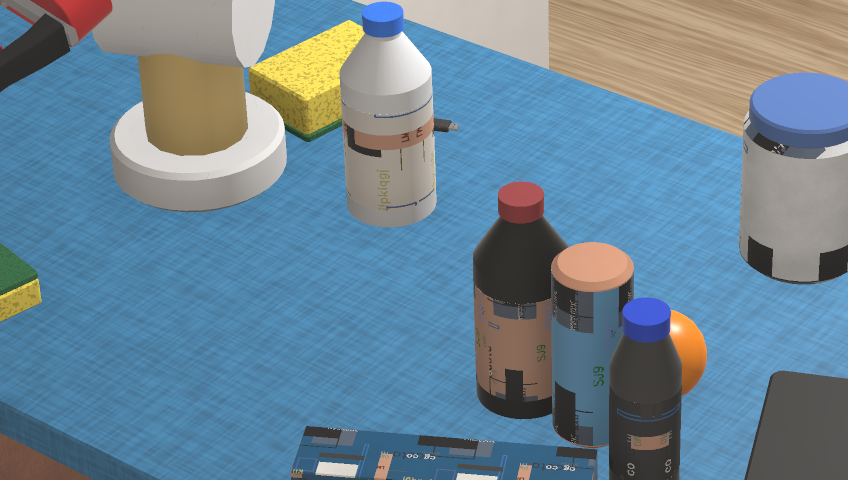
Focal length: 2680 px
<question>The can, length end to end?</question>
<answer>Roughly 0.5 feet.</answer>
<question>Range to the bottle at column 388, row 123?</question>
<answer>Around 6.4 feet.</answer>
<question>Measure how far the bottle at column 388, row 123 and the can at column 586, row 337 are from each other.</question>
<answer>It comes to 1.0 feet.</answer>
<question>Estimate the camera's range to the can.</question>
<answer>Depth: 5.6 feet.</answer>
